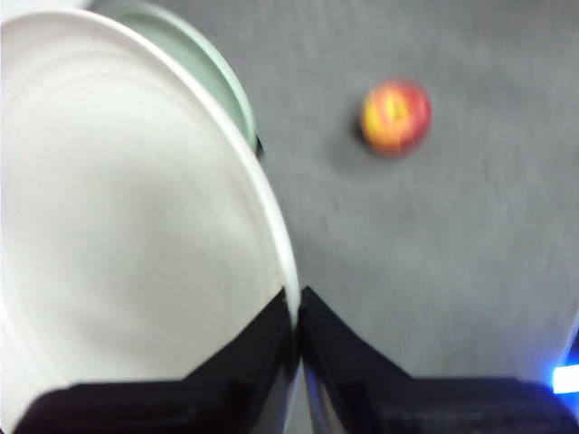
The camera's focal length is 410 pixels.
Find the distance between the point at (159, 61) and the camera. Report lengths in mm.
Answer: 126 millimeters
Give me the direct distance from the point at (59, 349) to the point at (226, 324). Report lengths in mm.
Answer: 93 millimeters
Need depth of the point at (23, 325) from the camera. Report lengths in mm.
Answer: 191 millimeters
